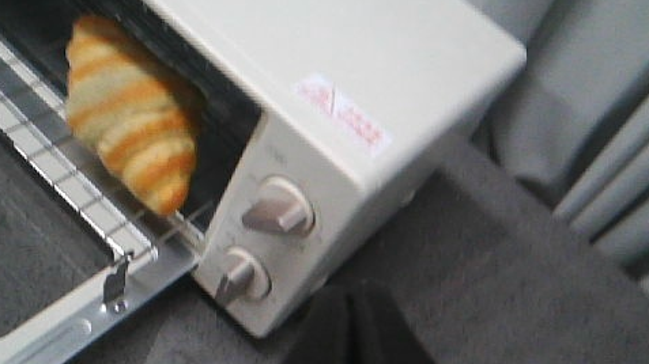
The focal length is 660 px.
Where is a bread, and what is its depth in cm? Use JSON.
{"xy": [134, 110], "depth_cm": 39.1}
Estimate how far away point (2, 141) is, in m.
0.47
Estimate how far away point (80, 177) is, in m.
0.44
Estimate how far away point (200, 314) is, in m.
0.46
